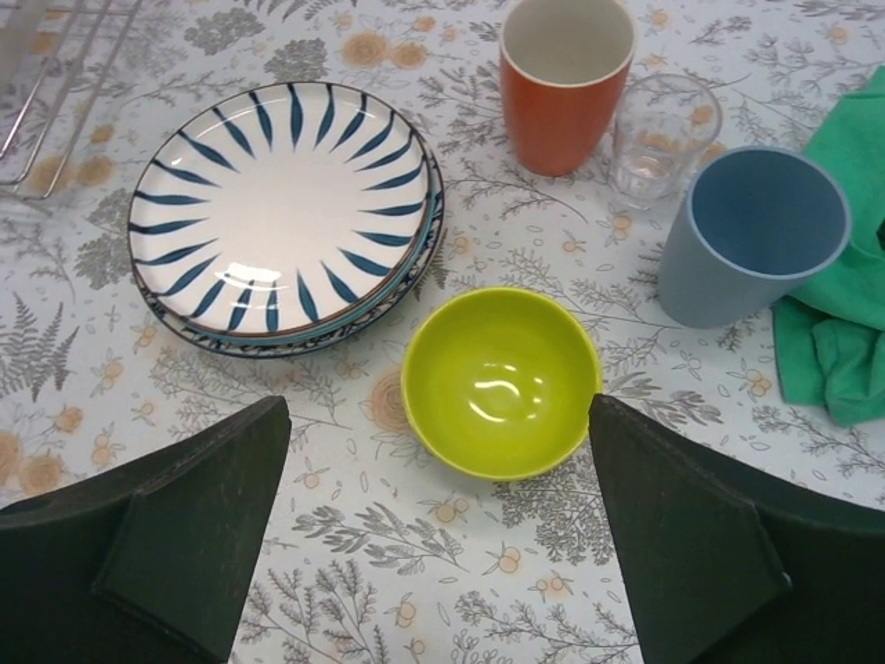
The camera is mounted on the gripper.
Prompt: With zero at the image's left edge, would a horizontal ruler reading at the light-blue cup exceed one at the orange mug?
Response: yes

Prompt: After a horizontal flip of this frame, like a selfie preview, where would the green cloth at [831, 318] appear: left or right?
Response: left

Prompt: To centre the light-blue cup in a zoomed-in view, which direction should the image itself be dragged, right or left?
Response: left

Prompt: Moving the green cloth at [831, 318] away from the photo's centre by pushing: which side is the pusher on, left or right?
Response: left

